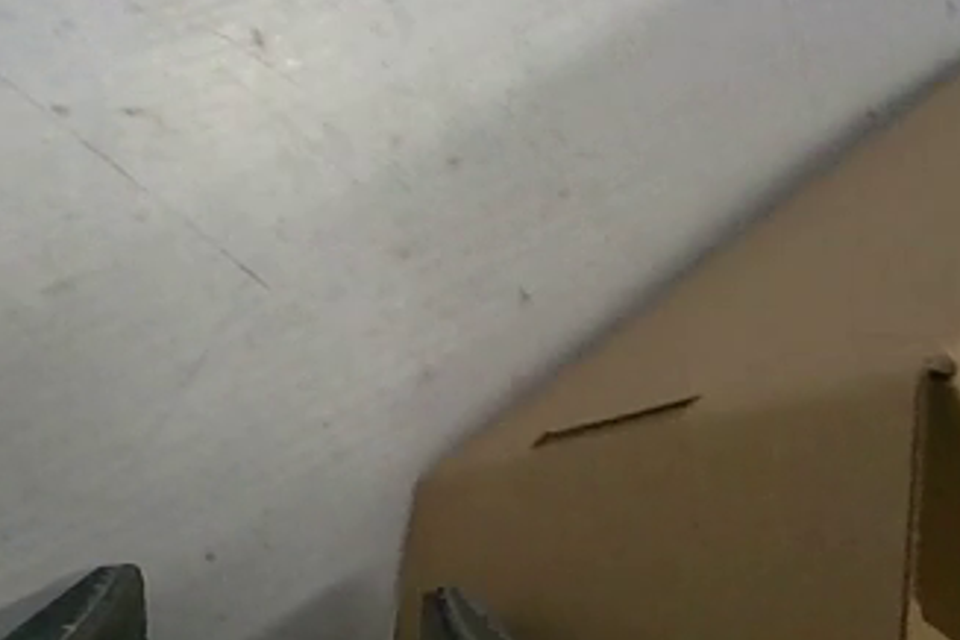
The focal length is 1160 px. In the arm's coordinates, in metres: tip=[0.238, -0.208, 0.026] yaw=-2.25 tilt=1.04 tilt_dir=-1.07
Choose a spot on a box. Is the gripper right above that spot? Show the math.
Box: at (882, 518)
Spot straight below the gripper: (226, 596)
Gap right in the picture: about 0.021 m
Gap up in the picture: about 0.012 m
Picture right, in the arm's axes = (cos(yaw), sin(yaw)) = (cos(-2.25), sin(-2.25)) = (-0.628, -0.778)
Picture up, in the arm's axes = (-sin(yaw), cos(yaw)) = (0.778, -0.628)
Move = gap right * picture right + gap up * picture up = 0.021 * (-0.628, -0.778) + 0.012 * (0.778, -0.628) = (-0.004, -0.024) m
New position = tip + move = (0.238, -0.208) + (-0.004, -0.024) = (0.234, -0.232) m
Distance to move = sqrt((-0.004)^2 + (-0.024)^2) = 0.024 m
Lined up (within 0.02 m)? 0.024 >= 0.02, so no
